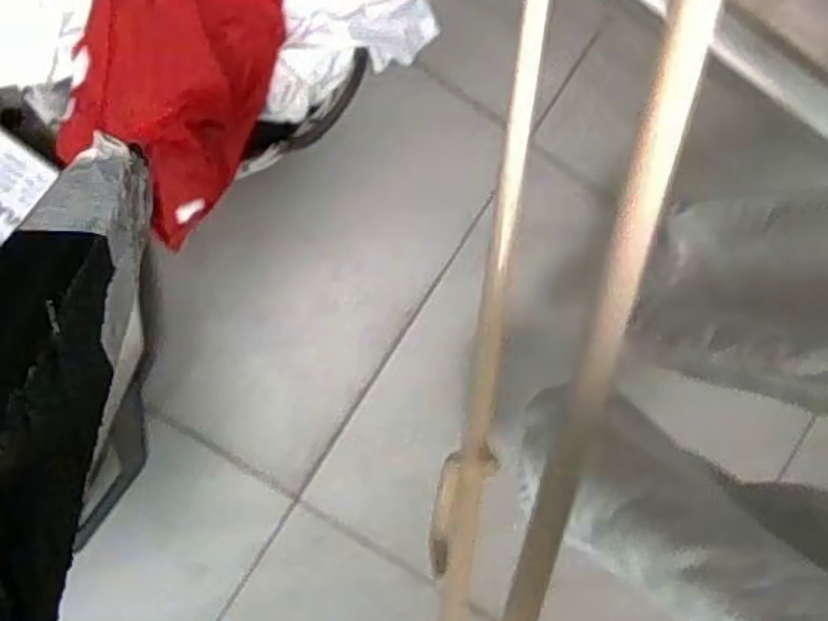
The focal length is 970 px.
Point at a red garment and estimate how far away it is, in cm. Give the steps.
Pixel: (183, 38)
Endpoints: (84, 37), (273, 71)
Apparent span = sqrt((273 - 84)^2 + (71 - 37)^2) = 192 px
True span ≈ 19.7 cm
Distance = focal length * true span / apparent span = 970 * 19.7 / 192 = 99.5 cm
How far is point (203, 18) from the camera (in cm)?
98.9
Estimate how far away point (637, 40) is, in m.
1.471
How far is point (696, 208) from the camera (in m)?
1.009
